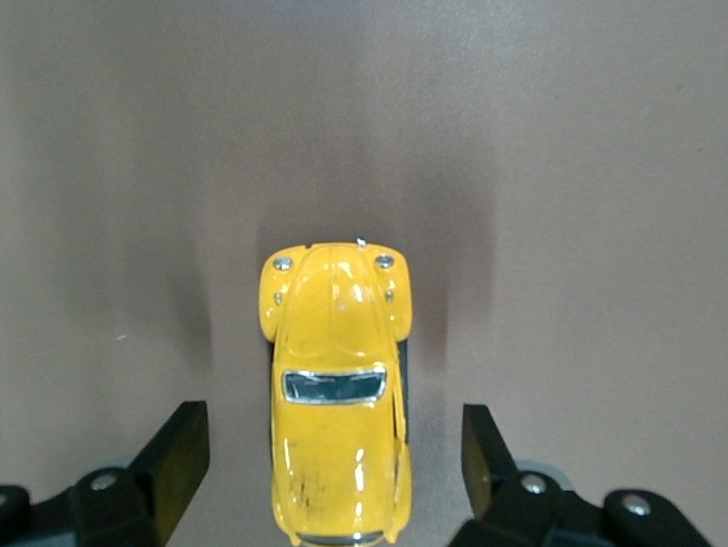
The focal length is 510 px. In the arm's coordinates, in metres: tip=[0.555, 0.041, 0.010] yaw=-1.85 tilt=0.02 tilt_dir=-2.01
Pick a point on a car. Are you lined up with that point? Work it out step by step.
Car: pixel (337, 418)
Spot straight below the gripper: (339, 420)
Gap right in the image ≈ 0.000 m
Gap up in the image ≈ 0.010 m
Image right, in the arm's axes = (cos(yaw), sin(yaw)) = (cos(-1.85), sin(-1.85)) = (-0.276, -0.961)
Image up, in the arm's axes = (-sin(yaw), cos(yaw)) = (0.961, -0.276)
Move = gap right · image right + gap up · image up = 0.000 · (-0.276, -0.961) + 0.010 · (0.961, -0.276) = (0.010, -0.003) m
Target = tip + move = (0.555, 0.041) + (0.010, -0.003) = (0.565, 0.038) m
Distance to move = √(0.010² + (-0.003)²) = 0.010 m
Lined up (within 0.02 m)? 0.010 < 0.02, so yes
